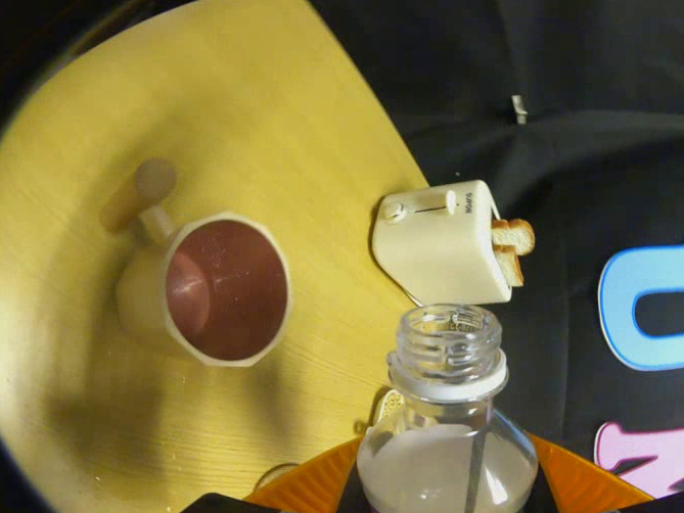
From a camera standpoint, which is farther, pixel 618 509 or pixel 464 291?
pixel 464 291

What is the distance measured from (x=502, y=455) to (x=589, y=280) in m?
0.64

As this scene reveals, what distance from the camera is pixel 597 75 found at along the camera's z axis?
61.4cm

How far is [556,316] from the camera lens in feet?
1.76

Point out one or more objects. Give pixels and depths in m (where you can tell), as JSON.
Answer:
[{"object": "table", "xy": [231, 102], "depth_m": 0.313}, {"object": "cream toaster", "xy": [441, 242], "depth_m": 0.397}, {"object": "bottle", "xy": [447, 452], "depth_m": 0.081}, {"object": "cup", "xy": [207, 289]}, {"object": "black cloth wall", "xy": [570, 72], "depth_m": 0.653}]

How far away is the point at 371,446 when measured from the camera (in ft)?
0.33

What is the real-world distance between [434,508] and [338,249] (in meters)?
0.38

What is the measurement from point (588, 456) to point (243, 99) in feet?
2.57

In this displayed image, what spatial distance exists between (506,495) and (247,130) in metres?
0.39

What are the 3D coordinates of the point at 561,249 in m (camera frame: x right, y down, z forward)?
(0.467, -0.030, 0.612)

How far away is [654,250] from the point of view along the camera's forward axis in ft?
1.55

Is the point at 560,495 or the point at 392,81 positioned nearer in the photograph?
the point at 560,495

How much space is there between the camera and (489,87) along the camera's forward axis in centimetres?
81.1

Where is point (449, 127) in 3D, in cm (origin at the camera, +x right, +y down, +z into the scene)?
(31.1, -49.6, 98.6)

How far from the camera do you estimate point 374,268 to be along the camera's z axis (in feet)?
1.63

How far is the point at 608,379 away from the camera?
1.333 feet

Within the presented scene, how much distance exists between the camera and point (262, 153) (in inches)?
13.67

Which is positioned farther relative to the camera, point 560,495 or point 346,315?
point 346,315
